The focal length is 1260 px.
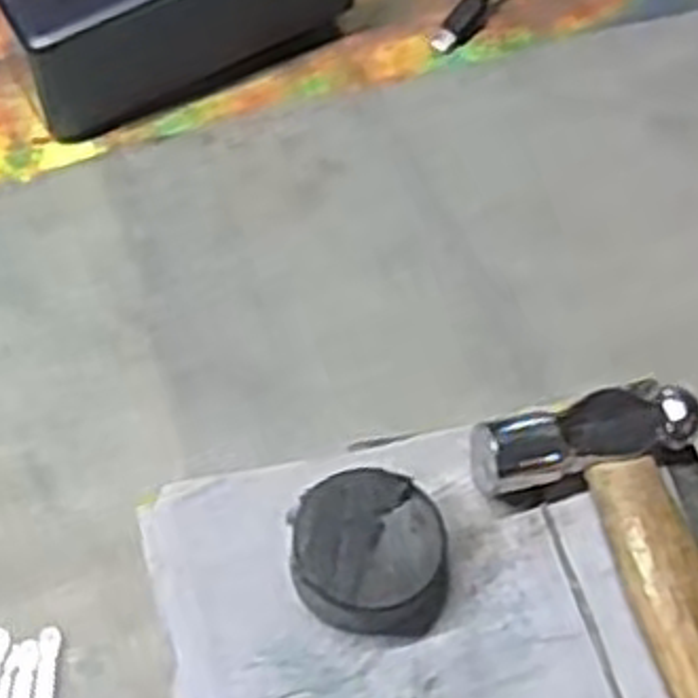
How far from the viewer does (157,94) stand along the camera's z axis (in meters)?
0.481

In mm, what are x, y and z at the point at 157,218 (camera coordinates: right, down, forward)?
(-69, -46, 452)

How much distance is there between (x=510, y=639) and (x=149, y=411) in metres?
0.148

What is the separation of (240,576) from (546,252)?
18.6 centimetres

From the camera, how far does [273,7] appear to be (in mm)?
492

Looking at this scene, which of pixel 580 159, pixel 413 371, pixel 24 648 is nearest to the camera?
pixel 24 648

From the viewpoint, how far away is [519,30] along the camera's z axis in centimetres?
50.5

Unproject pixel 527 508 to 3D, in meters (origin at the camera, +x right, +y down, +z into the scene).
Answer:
(0.048, 0.043, 0.346)

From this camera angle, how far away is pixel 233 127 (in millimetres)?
474

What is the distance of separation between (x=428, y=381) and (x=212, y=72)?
0.508 ft

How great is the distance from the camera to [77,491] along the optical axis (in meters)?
0.398

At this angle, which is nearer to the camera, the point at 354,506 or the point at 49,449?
the point at 354,506

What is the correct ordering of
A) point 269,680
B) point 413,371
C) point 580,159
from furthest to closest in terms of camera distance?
point 580,159
point 413,371
point 269,680

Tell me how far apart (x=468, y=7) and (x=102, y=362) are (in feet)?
0.658

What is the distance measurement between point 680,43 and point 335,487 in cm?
27.1

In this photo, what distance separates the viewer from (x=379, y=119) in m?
0.482

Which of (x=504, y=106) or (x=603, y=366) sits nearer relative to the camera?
(x=603, y=366)

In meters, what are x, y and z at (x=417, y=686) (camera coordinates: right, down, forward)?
(0.018, 0.086, 0.319)

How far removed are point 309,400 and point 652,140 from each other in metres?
0.166

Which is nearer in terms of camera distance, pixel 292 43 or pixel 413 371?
pixel 413 371

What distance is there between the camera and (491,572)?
1.103 ft

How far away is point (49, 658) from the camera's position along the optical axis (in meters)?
0.371

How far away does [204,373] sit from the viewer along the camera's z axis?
0.422 metres
